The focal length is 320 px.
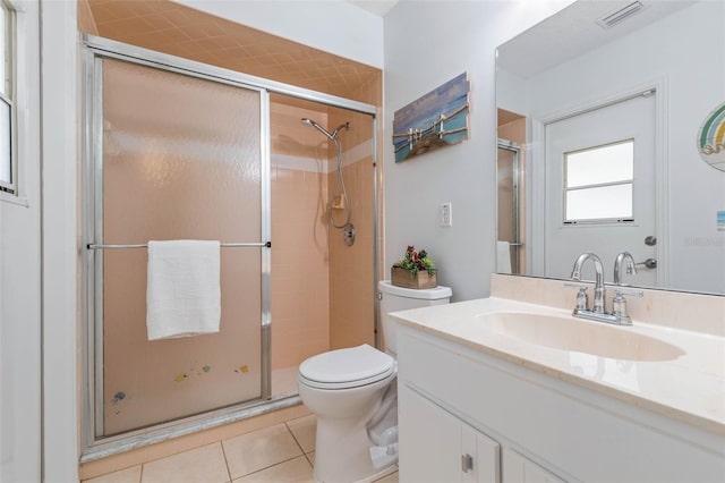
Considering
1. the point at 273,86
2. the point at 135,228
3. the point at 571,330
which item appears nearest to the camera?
the point at 571,330

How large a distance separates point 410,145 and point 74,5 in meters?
1.56

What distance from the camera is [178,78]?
5.20 ft

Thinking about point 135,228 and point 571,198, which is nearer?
point 571,198

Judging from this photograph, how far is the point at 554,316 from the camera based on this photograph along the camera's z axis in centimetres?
102

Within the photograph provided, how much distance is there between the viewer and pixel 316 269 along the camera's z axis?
2686mm

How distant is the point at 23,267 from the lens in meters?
1.00

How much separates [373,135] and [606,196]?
1444 millimetres

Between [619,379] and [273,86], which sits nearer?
[619,379]

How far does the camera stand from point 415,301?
1.48 meters

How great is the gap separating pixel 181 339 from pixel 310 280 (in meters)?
1.18

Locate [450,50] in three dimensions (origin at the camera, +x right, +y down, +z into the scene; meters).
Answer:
(0.43, -0.93, 1.55)

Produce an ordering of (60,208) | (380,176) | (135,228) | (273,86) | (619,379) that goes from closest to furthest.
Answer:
1. (619,379)
2. (60,208)
3. (135,228)
4. (273,86)
5. (380,176)

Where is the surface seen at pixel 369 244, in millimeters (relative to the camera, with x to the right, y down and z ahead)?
(51, 19, 2186)

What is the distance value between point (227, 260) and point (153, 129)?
714 millimetres

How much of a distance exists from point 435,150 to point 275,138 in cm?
141

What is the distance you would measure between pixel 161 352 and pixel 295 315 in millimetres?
1113

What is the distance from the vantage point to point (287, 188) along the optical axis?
101 inches

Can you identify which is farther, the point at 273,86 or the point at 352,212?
the point at 352,212

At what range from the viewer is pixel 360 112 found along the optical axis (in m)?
2.11

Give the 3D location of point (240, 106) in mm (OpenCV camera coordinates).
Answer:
(-654, -727, 1706)

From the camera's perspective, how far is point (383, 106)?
81.2 inches

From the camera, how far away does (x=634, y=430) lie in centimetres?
51
